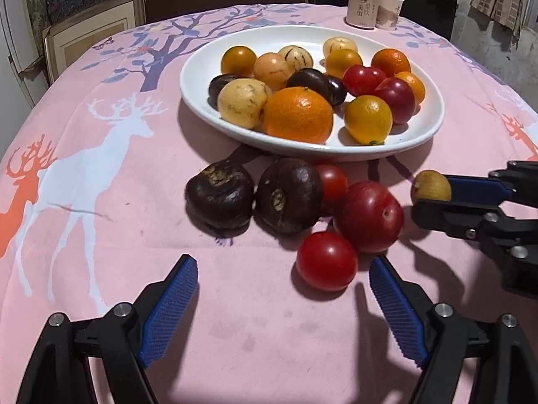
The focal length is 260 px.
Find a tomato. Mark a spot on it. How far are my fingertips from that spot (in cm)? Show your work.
Where the fingertips would meet: at (282, 258), depth ≈ 13.1 cm
Tomato: at (326, 262), depth ≈ 11.5 cm
Ahead = object depth - fingertip depth = 11.5 - 13.1 = -1.6 cm
Right of the fingertips ≈ 2.1 cm
Down from the fingertips ≈ -0.2 cm
Distance = sqrt(ahead^2 + right^2 + down^2) = sqrt((-1.6)^2 + 2.1^2 + (-0.2)^2) = 2.6 cm
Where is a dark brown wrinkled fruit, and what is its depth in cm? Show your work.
Position in the image: (289, 190)
Opposite edges: (283, 233), (295, 158)
Size in the image = sqrt((295 - 283)^2 + (233 - 158)^2) = 76 px
Real size ≈ 4.1 cm
Distance from the camera = focal length * real size / size in the image = 260 * 4.1 / 76 = 14.0 cm
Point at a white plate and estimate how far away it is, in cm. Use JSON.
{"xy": [202, 66], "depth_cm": 23.1}
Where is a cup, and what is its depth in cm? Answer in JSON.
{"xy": [389, 10], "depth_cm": 42.0}
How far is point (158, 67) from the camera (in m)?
0.291
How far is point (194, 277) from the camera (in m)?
0.111
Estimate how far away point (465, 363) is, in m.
0.093
